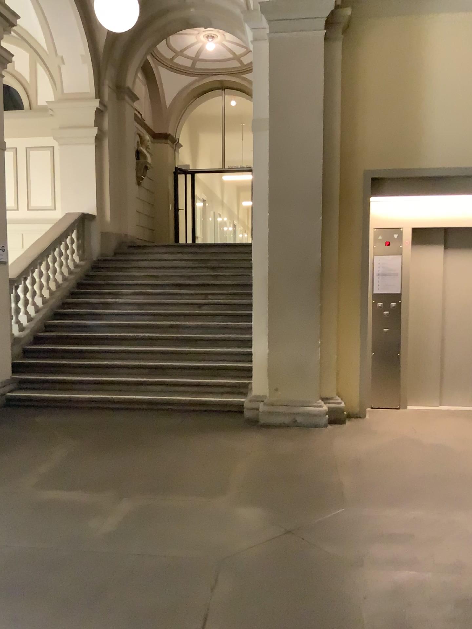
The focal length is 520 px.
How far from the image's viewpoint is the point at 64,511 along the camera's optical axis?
344cm

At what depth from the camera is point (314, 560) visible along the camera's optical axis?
9.37 feet

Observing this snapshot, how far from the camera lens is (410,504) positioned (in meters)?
3.54

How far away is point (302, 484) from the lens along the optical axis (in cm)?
388

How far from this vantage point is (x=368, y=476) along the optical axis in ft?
13.1

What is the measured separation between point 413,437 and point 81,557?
10.6 feet

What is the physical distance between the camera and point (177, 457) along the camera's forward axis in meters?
4.45

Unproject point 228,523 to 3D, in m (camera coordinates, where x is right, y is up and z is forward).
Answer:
(-0.04, -1.35, 3.28)

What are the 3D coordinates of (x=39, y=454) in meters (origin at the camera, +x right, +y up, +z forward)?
(-1.66, -1.25, 4.45)

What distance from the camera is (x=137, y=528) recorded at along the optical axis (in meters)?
3.22

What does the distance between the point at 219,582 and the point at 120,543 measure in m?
0.70

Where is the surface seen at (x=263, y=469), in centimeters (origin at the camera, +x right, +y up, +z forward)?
(22, -129, 417)

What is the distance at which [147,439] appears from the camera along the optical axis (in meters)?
4.88

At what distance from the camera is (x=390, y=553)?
9.61 ft

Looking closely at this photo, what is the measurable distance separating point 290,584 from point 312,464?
1675 millimetres
